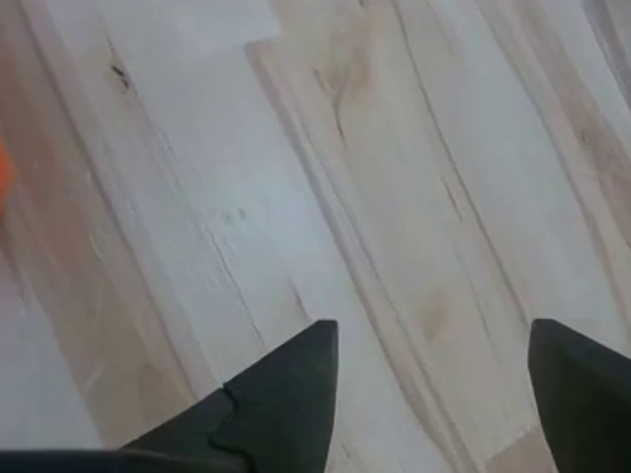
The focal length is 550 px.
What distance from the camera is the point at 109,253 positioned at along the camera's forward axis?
221 millimetres

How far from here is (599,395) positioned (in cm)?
7.3

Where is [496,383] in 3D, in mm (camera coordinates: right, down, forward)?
(84, 69, 246)

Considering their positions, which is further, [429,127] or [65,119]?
[429,127]

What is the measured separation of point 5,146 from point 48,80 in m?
0.031

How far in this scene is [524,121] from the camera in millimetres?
279

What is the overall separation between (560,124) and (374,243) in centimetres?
12.9

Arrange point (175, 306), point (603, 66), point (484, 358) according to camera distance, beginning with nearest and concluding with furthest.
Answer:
1. point (175, 306)
2. point (484, 358)
3. point (603, 66)

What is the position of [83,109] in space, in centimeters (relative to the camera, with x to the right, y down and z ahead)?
(-9.0, -5.0, 23.0)

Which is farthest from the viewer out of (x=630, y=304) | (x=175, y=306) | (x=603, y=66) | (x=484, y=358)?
(x=603, y=66)

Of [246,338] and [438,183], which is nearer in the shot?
[246,338]

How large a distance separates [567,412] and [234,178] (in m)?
0.179

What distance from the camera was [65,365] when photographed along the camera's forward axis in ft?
0.688

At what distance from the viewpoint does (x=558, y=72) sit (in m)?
0.291

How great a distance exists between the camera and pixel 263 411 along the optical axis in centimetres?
6.8

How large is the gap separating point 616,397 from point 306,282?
6.80 inches

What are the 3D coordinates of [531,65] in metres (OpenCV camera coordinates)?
(0.118, -0.093, 0.287)

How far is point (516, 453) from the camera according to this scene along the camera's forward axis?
0.241 meters

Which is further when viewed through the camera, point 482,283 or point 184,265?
point 482,283

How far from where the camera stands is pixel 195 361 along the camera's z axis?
220mm

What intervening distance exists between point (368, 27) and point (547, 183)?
12.0 cm

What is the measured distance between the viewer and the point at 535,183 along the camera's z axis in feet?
0.894

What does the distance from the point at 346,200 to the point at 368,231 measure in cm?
1.7
